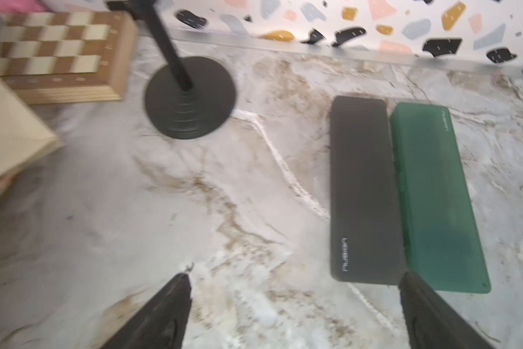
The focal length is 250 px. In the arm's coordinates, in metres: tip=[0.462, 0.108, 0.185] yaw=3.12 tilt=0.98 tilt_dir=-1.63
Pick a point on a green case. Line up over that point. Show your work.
Green case: at (441, 236)
Going straight down, the gripper lands at: (288, 290)
Gap right in the image ≈ 0.151 m
Gap up in the image ≈ 0.045 m
Image right, in the arm's axes = (cos(yaw), sin(yaw)) = (cos(3.12), sin(3.12)) = (-1.000, 0.022)
Image up, in the arm's axes = (-sin(yaw), cos(yaw)) = (-0.022, -1.000)
Move = gap right · image right + gap up · image up = 0.151 · (-1.000, 0.022) + 0.045 · (-0.022, -1.000) = (-0.152, -0.042) m
Target = tip + move = (0.462, 0.108) + (-0.152, -0.042) = (0.310, 0.066) m
Length of the move = √((-0.152)² + (-0.042)²) = 0.158 m
Lined up before moving (within 0.02 m)? 0.158 ≥ 0.02, so no
